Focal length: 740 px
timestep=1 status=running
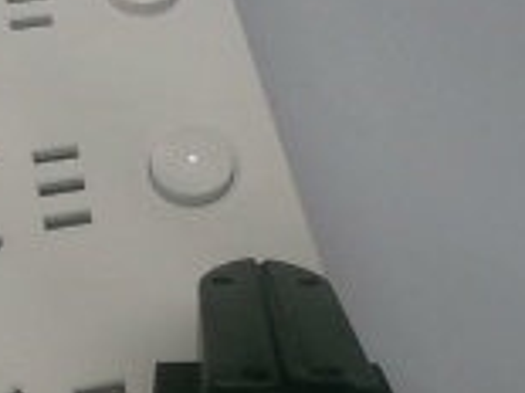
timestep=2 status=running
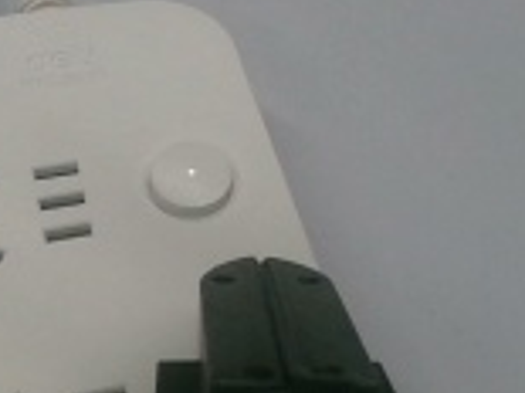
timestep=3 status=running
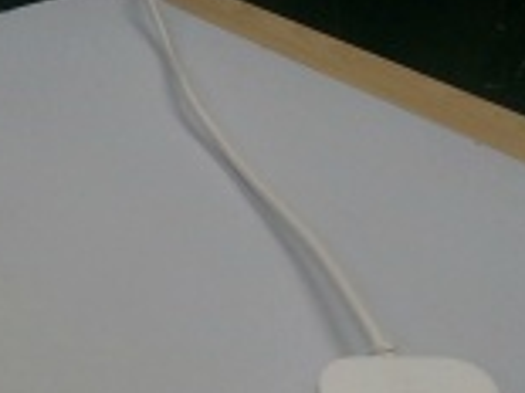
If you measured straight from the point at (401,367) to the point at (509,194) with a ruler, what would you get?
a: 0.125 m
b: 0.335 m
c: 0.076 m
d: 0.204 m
d: 0.204 m
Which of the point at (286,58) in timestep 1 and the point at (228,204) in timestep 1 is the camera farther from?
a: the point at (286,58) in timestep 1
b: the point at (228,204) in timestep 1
a: the point at (286,58) in timestep 1
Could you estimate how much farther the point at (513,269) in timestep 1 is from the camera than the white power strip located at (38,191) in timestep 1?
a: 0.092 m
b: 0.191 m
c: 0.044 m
c: 0.044 m
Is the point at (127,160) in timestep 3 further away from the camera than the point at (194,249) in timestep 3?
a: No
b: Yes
b: Yes
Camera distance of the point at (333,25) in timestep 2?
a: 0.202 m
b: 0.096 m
a: 0.202 m
